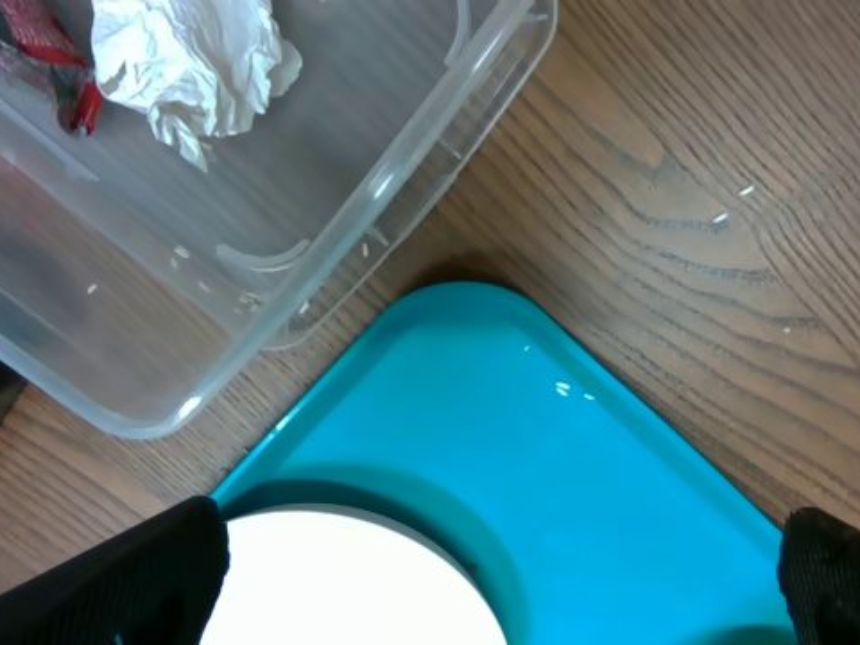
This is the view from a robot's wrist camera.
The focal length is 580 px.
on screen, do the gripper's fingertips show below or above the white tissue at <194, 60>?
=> below
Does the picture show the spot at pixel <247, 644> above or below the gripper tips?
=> below
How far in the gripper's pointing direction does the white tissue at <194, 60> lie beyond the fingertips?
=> 138 mm
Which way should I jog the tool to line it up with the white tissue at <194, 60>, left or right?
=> left
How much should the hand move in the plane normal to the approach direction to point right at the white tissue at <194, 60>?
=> 103 mm left; 67 mm up
